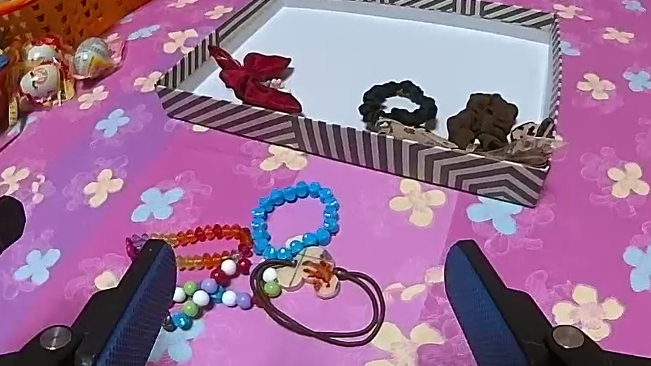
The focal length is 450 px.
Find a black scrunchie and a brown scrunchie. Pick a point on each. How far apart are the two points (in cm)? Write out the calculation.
Black scrunchie: at (373, 99), depth ≈ 34.7 cm
Brown scrunchie: at (485, 125), depth ≈ 28.2 cm
Offset in the image plane ≈ 7.1 cm
Depth offset = 34.7 - 28.2 = 6.5 cm
Straight-line distance = √(offset in the image plane² + depth offset²) = √(7.1² + 6.5²) = 9.6 cm
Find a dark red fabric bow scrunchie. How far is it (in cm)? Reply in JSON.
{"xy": [245, 77], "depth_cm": 36.2}
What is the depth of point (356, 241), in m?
0.274
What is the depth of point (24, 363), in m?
0.062
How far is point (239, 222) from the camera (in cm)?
30.0
